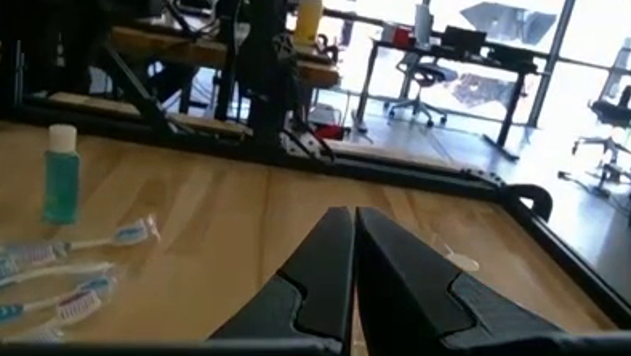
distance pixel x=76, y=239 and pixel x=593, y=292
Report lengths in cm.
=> 51.8
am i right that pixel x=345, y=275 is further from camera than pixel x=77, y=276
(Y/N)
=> N
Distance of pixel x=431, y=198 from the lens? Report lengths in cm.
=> 74.5
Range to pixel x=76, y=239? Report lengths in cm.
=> 46.5
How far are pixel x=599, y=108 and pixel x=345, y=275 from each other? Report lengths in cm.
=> 462.5
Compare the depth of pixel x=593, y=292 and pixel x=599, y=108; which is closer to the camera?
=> pixel x=593, y=292
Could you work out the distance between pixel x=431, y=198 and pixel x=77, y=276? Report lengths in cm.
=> 48.9
